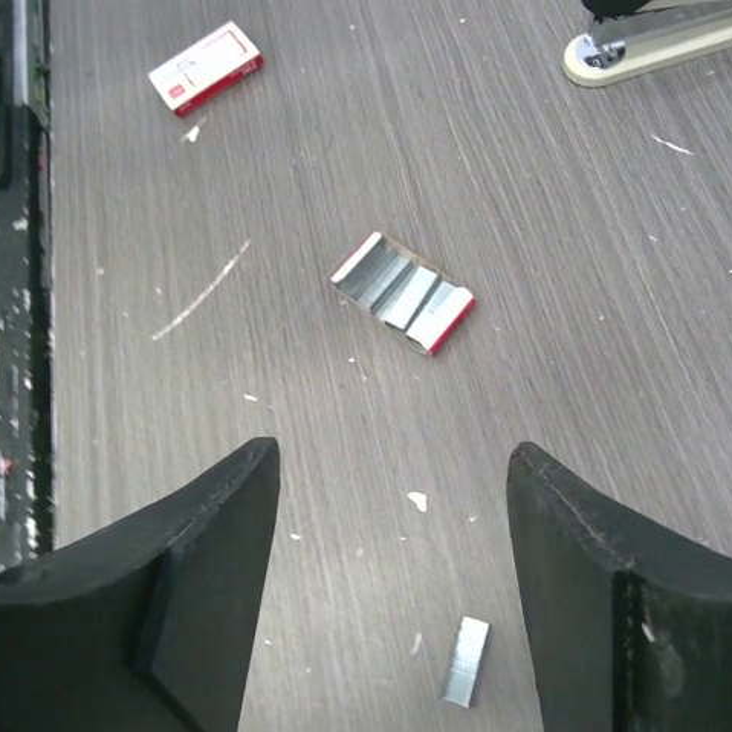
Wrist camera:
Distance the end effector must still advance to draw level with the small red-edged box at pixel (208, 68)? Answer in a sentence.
Along where the gripper points, the separation between its tips and the small red-edged box at pixel (208, 68) is 0.345 m.

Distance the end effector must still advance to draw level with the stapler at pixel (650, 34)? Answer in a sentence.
Along where the gripper points, the separation between its tips and the stapler at pixel (650, 34) is 0.309 m.

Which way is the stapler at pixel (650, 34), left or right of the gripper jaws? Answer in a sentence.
Aligning the TCP with the stapler at pixel (650, 34) requires a shift to the right.

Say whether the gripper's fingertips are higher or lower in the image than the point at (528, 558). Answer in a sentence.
The gripper's fingertips are higher in the image.

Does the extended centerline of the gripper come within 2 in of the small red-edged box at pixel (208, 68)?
No.

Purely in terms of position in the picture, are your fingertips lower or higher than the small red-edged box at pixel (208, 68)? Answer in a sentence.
In the picture, the fingertips appear lower than the small red-edged box at pixel (208, 68).

